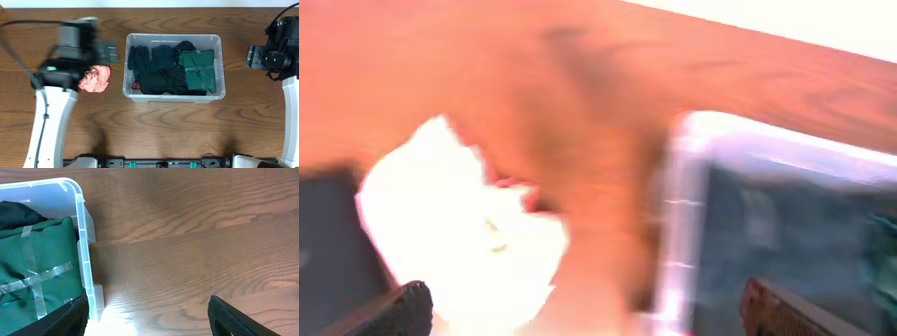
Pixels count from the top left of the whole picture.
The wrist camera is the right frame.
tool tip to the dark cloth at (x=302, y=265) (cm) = 34.5
